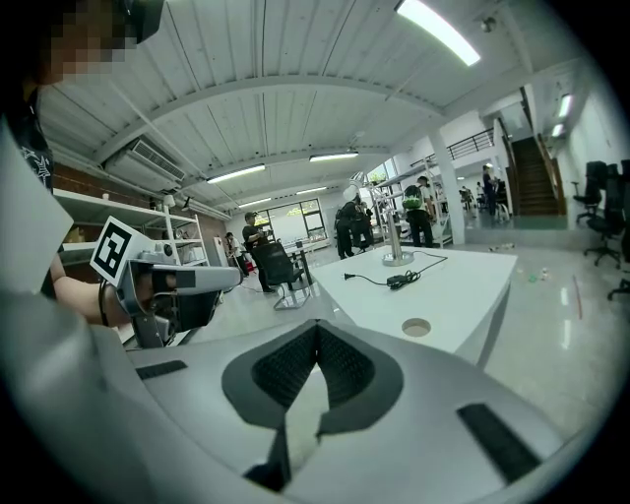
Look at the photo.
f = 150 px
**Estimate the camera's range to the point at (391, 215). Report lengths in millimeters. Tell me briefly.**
From where the picture was taken, the point at (391, 215) is about 609 mm away.

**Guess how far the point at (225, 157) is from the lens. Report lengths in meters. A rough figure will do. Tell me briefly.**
The camera is separated from the point at (225, 157) by 2.36 m.

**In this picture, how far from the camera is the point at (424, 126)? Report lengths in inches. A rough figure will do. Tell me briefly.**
Seen from the camera, the point at (424, 126) lies at a depth of 87 in.

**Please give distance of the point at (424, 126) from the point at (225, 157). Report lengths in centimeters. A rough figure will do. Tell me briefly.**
The distance of the point at (424, 126) from the point at (225, 157) is about 416 cm.

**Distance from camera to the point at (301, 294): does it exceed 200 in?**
no

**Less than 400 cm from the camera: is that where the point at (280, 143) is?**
yes

